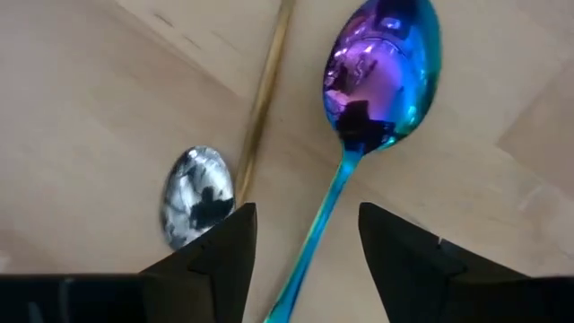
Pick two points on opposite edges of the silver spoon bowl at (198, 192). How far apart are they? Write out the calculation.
Actual size: about 4.2 cm
Opposite edges: (160, 215), (228, 169)
Size in the image = sqrt((228 - 160)^2 + (215 - 169)^2) = 82 px
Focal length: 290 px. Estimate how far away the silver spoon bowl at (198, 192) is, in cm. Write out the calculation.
Distance from the camera = focal length * actual size / size in the image = 290 * 4.2 / 82 = 14.9 cm
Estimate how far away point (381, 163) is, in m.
0.132
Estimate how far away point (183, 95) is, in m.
0.133
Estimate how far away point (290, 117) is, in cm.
13.1
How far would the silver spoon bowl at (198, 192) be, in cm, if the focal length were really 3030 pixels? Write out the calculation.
Distance from the camera = focal length * actual size / size in the image = 3030 * 4.2 / 82 = 155.2 cm
